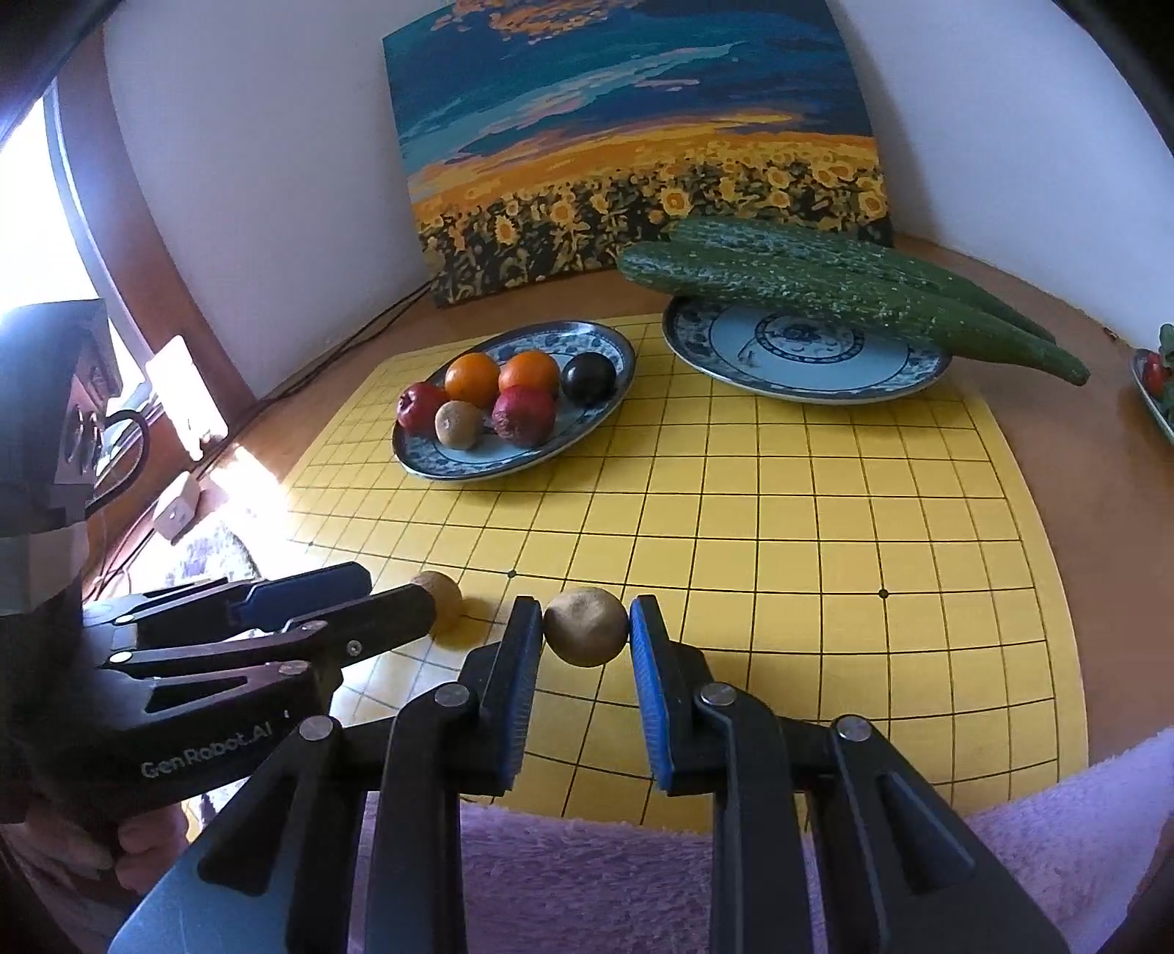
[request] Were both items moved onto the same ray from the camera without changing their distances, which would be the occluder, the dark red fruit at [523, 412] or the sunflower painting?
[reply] The dark red fruit.
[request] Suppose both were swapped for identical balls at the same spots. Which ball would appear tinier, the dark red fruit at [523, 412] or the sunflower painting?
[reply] The sunflower painting.
